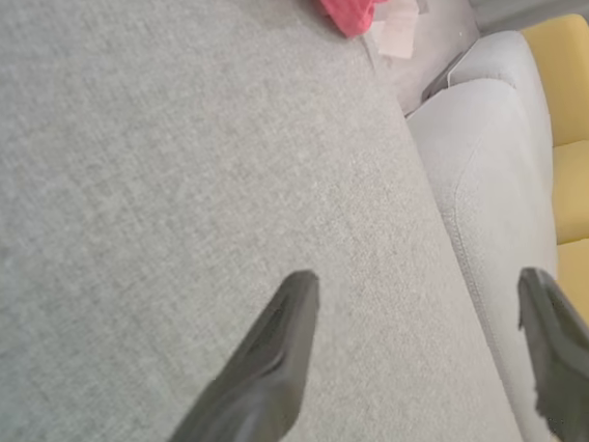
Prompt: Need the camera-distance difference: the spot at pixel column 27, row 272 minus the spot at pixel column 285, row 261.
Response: -7.0 cm

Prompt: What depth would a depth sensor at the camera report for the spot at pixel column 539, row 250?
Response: 92.8 cm

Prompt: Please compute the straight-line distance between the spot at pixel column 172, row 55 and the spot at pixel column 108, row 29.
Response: 2.3 cm

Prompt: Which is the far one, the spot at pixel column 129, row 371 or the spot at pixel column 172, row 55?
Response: the spot at pixel column 172, row 55

